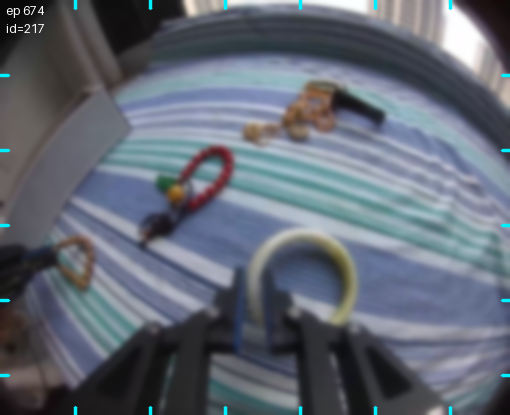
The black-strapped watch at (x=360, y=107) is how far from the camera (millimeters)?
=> 177
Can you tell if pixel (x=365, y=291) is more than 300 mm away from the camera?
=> No
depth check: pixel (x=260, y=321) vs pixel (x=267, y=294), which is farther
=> pixel (x=260, y=321)
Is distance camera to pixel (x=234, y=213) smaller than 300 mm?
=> Yes
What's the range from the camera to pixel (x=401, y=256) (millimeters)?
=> 128
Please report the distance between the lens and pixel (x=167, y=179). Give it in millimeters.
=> 183
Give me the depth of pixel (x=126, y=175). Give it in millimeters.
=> 212
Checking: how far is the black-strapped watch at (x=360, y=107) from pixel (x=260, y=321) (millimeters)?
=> 241
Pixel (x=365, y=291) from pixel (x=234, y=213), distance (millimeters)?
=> 124
